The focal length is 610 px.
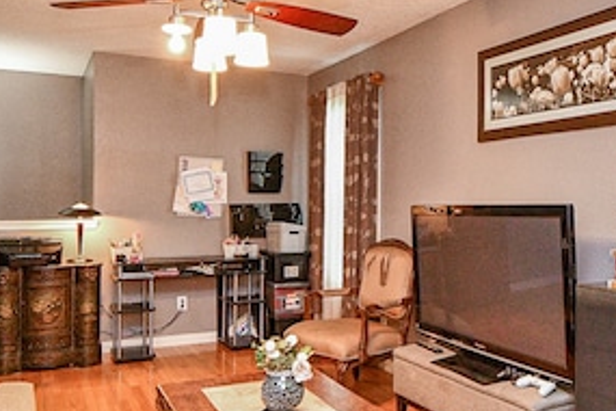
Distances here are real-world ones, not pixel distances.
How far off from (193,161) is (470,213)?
3023 mm

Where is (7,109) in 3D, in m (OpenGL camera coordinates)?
(-2.88, 0.93, -6.01)

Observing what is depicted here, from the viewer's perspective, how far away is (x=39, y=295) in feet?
15.7

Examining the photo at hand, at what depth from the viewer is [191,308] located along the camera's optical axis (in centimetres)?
554

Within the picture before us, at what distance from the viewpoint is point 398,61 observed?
4.49 m

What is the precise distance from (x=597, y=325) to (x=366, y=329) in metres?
1.69

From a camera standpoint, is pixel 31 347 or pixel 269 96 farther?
pixel 269 96

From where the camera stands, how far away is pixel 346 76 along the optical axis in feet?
17.3

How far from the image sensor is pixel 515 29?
132 inches

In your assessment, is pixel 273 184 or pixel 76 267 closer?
pixel 76 267

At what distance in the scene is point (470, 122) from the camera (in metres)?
3.77

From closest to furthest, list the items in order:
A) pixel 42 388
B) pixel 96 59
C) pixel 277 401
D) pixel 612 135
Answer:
pixel 277 401
pixel 612 135
pixel 42 388
pixel 96 59

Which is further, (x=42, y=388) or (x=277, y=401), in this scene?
(x=42, y=388)

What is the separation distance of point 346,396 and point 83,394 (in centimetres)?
237

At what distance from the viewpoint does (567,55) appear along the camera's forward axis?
118 inches

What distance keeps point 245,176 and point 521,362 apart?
137 inches

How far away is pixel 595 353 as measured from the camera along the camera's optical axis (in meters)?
2.44

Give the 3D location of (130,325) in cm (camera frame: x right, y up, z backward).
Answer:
(-149, -102, -529)

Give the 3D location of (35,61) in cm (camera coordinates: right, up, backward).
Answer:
(-245, 131, -564)

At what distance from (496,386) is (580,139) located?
1281mm

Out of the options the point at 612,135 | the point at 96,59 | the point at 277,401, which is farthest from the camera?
the point at 96,59

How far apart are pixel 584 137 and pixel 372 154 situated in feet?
6.48

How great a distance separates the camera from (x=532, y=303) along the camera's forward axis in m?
2.84
